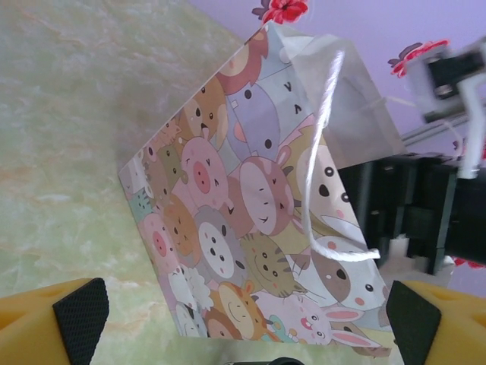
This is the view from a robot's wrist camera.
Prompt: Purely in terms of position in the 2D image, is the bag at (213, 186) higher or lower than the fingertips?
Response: higher

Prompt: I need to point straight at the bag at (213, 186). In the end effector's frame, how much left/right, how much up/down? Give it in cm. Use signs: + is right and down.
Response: (-2.7, 4.8)

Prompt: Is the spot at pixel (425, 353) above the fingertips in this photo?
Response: no

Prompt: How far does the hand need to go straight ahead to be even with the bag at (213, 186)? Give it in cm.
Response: 14.0

